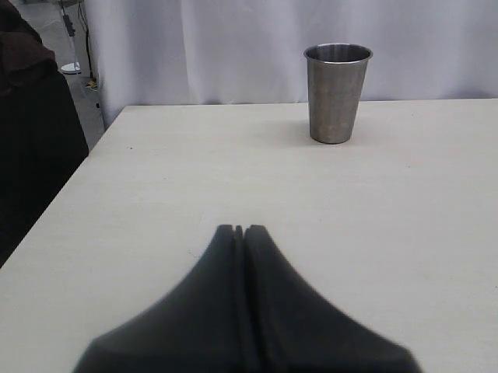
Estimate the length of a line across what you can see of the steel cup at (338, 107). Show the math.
Physical size ≈ 14.1 cm
Edges: (338, 43), (338, 143)
Apparent size = 143 − 43 = 100 px
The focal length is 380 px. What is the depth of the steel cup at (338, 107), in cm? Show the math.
Depth = focal length × physical size ÷ apparent size = 380 × 14.1 ÷ 100 = 53.6 cm
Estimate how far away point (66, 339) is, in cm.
30.4
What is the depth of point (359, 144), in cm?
54.9
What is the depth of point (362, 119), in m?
0.620
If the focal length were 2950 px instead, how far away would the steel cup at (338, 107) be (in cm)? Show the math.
Depth = focal length × physical size ÷ apparent size = 2950 × 14.1 ÷ 100 = 415.9 cm
